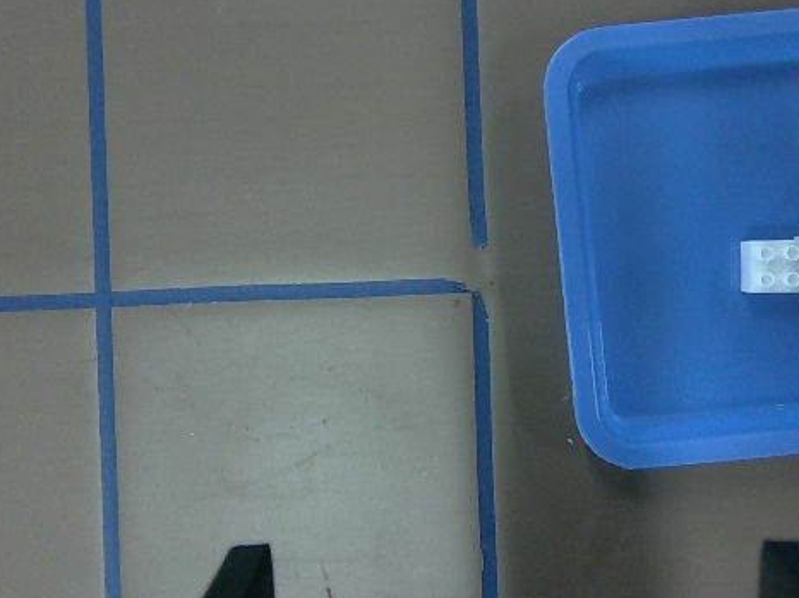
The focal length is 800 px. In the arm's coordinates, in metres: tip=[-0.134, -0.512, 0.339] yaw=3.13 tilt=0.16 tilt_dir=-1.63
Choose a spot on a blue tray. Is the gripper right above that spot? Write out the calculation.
Blue tray: at (707, 134)
Where the gripper would land: (480, 379)
Gap right in the image ≈ 0.147 m
Gap up in the image ≈ 0.154 m
Image right, in the arm's axes = (cos(yaw), sin(yaw)) = (cos(3.13), sin(3.13)) = (-1.000, 0.012)
Image up, in the arm's axes = (-sin(yaw), cos(yaw)) = (-0.012, -1.000)
Move = gap right × image right + gap up × image up = 0.147 × (-1.000, 0.012) + 0.154 × (-0.012, -1.000) = (-0.149, -0.152) m
Goal = tip + move = (-0.134, -0.512) + (-0.149, -0.152) = (-0.283, -0.664) m
Distance to move = √((-0.149)² + (-0.152)²) = 0.213 m
Lined up (within 0.02 m)? 0.213 ≥ 0.02, so no
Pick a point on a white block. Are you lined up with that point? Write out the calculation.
White block: at (772, 264)
Where the gripper would land: (480, 379)
Gap right in the image ≈ 0.179 m
Gap up in the image ≈ 0.069 m
Image right, in the arm's axes = (cos(yaw), sin(yaw)) = (cos(3.13), sin(3.13)) = (-1.000, 0.012)
Image up, in the arm's axes = (-sin(yaw), cos(yaw)) = (-0.012, -1.000)
Move = gap right × image right + gap up × image up = 0.179 × (-1.000, 0.012) + 0.069 × (-0.012, -1.000) = (-0.180, -0.067) m
Goal = tip + move = (-0.134, -0.512) + (-0.180, -0.067) = (-0.314, -0.579) m
Distance to move = √((-0.180)² + (-0.067)²) = 0.192 m
Lined up (within 0.02 m)? 0.192 ≥ 0.02, so no
